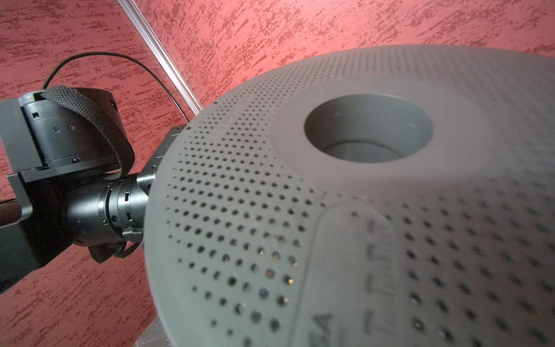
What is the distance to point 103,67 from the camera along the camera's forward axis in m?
0.602

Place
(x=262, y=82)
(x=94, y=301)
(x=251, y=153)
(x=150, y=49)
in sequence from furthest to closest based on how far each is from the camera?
(x=150, y=49) → (x=94, y=301) → (x=262, y=82) → (x=251, y=153)

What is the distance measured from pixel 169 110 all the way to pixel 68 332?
0.629 m

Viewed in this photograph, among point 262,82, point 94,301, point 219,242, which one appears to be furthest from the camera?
point 94,301

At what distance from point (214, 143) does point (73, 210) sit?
0.147 meters

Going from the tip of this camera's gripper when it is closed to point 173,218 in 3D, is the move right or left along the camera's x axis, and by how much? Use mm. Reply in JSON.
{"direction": "left", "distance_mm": 34}

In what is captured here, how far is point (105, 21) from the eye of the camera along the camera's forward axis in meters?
0.623

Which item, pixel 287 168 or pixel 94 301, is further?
pixel 94 301

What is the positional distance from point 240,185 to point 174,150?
0.050 metres

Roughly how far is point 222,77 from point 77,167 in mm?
571

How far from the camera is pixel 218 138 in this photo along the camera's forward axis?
99 millimetres

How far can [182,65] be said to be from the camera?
711 millimetres

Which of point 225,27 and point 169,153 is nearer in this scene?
point 169,153

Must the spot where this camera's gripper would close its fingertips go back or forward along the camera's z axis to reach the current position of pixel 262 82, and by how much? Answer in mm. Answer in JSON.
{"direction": "forward", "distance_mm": 43}

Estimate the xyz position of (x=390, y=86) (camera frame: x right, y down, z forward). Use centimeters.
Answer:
(6.2, -4.1, 10.5)

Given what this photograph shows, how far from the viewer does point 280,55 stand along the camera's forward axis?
0.503 metres

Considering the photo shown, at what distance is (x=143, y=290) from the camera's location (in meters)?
0.577

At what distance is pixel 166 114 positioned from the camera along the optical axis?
71.1cm

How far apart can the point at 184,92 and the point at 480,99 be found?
838mm

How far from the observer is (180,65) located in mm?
718

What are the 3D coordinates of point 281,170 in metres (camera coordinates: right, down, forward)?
(0.003, 0.001, 0.073)

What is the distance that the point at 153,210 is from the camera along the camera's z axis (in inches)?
2.92

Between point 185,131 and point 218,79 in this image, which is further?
point 218,79

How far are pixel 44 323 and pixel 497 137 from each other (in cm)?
78.5

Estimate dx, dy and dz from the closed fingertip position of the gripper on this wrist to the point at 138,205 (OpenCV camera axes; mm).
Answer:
(-101, -24, 52)

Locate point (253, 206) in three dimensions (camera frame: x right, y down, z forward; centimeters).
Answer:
(-0.7, 1.2, 6.5)

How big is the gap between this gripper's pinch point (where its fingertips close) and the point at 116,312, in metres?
0.685
